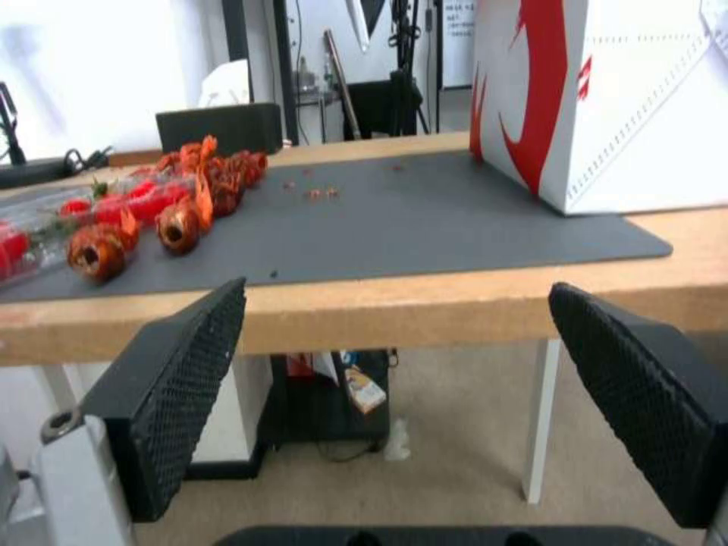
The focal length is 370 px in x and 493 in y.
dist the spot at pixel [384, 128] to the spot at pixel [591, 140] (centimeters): 275.5
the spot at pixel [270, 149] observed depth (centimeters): 77.2
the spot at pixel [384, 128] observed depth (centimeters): 291.2
